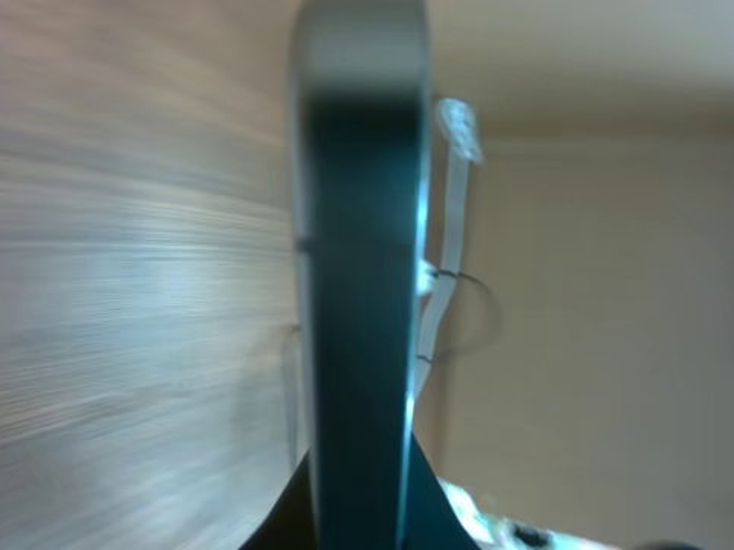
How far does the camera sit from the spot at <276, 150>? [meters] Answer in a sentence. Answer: It's roughly 0.436 m from the lens.
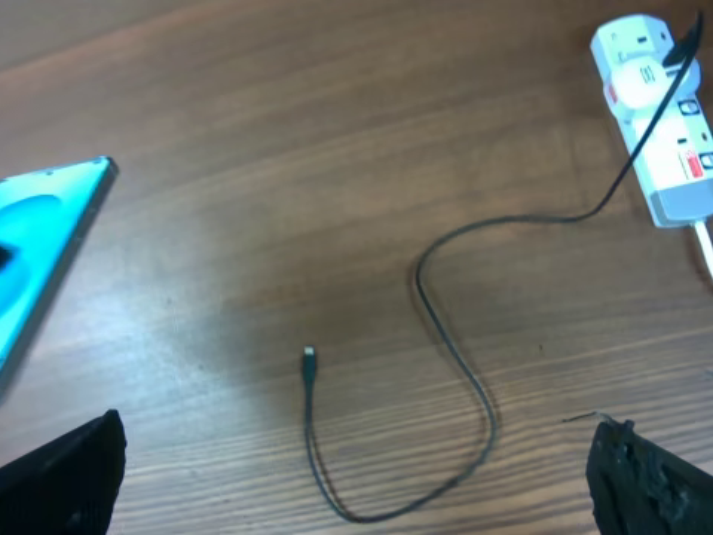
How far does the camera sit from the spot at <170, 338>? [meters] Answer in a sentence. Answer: It's roughly 0.507 m from the lens.
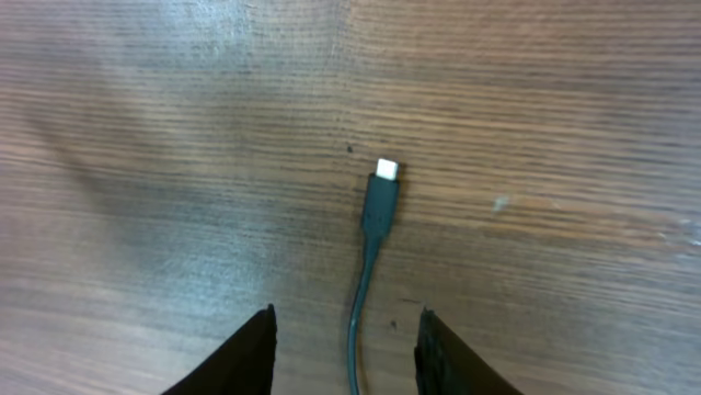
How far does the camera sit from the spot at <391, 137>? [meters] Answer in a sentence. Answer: It's roughly 0.137 m from the lens.
